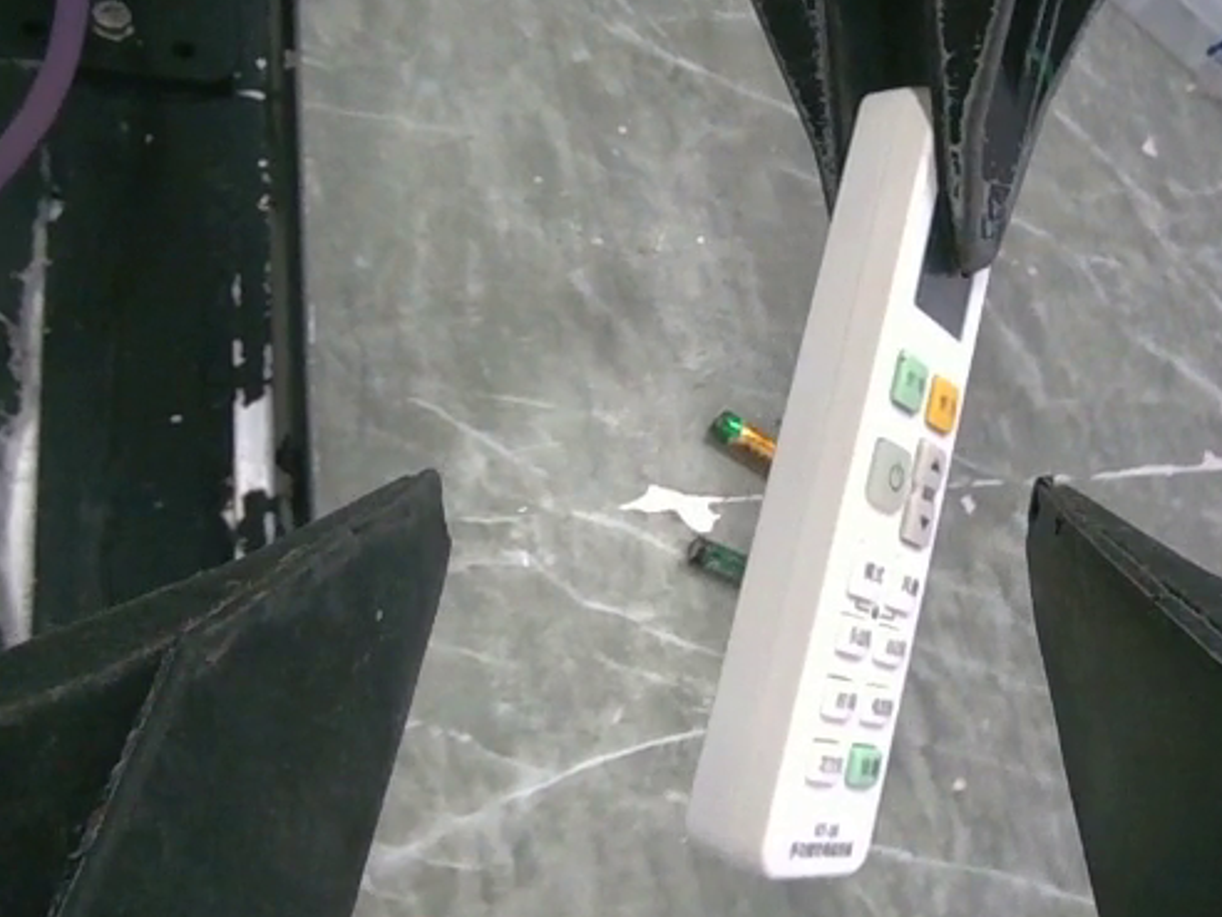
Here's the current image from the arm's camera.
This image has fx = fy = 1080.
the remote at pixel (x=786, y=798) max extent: 13 cm
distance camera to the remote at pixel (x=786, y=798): 18 cm
